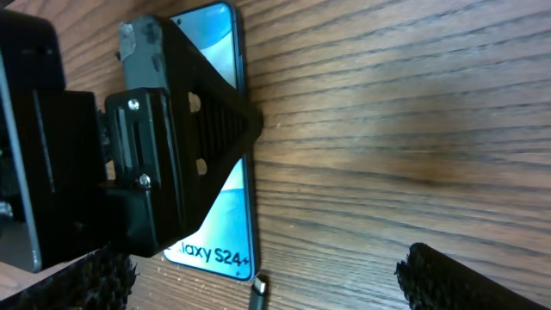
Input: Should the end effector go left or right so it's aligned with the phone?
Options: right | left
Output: left
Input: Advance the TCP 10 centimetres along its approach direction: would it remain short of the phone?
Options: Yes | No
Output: No
